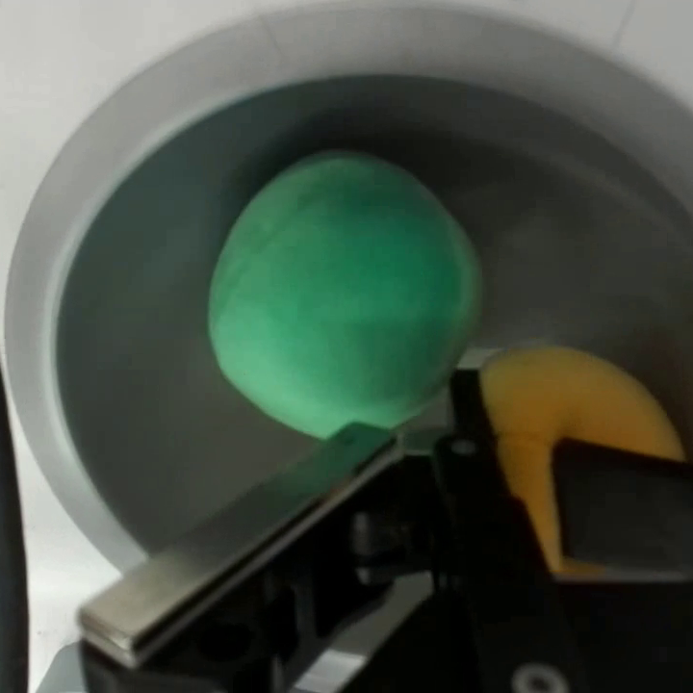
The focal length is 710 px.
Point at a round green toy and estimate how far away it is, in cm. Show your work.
Position in the image: (346, 280)
Endpoints: (253, 402), (431, 194)
Apparent size = √((431 - 253)² + (402 - 194)²) = 274 px
Actual size ≈ 5.1 cm
Distance from the camera = focal length · actual size / apparent size = 710 · 5.1 / 274 = 13.2 cm
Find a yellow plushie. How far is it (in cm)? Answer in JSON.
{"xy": [560, 396], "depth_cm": 13.0}
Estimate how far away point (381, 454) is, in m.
0.123
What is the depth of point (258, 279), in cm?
12.4
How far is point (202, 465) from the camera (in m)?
0.175
